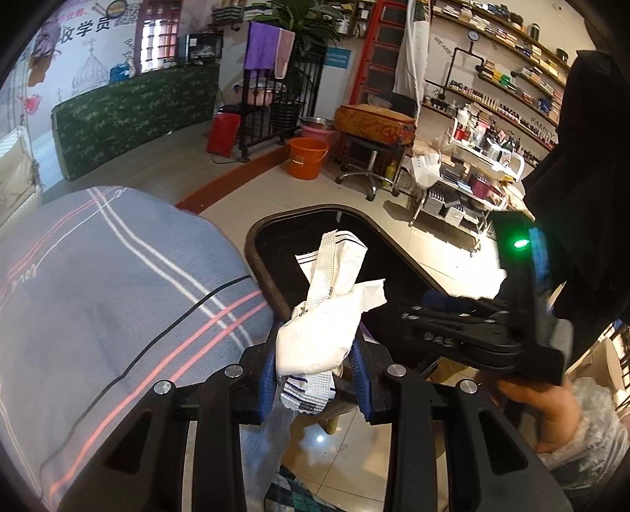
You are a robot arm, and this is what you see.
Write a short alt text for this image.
A gripper holding a crumpled white cloth above a black tub.
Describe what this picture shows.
A black gripper holds a bunched white cloth with dark markings over a black tub, beside a blue-grey striped cloth surface in a room with shelves and a loaded cart.
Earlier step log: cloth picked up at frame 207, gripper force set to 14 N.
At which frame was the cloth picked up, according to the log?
Frame 207
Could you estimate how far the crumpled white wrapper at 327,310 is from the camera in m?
0.10 metres
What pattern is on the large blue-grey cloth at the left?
Pink, white and black stripes
